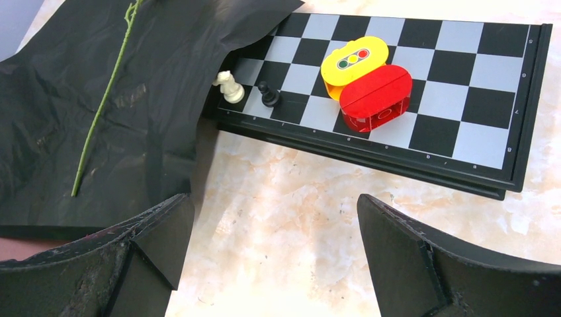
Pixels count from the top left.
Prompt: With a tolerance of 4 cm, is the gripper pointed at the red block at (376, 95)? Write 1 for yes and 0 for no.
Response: 0

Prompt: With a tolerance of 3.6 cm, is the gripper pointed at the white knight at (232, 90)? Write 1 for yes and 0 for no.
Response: 0

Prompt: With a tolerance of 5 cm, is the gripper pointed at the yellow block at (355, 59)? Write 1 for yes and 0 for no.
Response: 0

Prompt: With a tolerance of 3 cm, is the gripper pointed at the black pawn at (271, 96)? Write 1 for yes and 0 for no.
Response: 0

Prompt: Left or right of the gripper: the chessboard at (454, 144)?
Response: Right.

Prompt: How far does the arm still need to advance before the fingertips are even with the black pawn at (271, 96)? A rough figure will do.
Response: The black pawn at (271, 96): 0.17 m.

